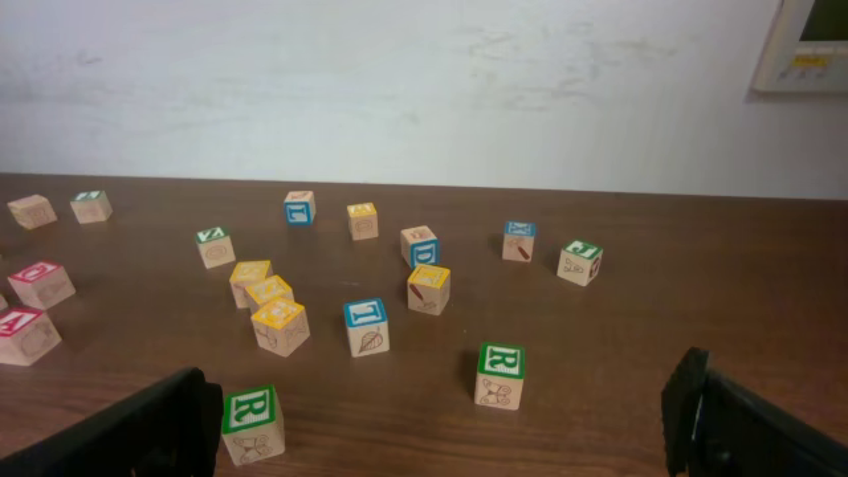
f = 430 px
Not the length, the width: how wide is the block at (498, 388)? I need it in centimeters. Answer in a sentence.
=> The block at (498, 388) has a width of 3.0 centimeters.
The small cube at (581, 253) from the block at (498, 388), distance? I need it in centimeters. Answer in a sentence.
=> The small cube at (581, 253) and the block at (498, 388) sit about 18.5 centimeters from each other.
Could you tell me the width of the small cube at (581, 253)? I need it in centimeters. Answer in a sentence.
=> To fit around the small cube at (581, 253), the fingers should spread 3.6 centimeters.
Which is the closer of the two, the small cube at (581, 253) or the block at (498, 388)? Answer in a sentence.
=> The nearer to the camera, of the small cube at (581, 253) and the block at (498, 388), is the block.
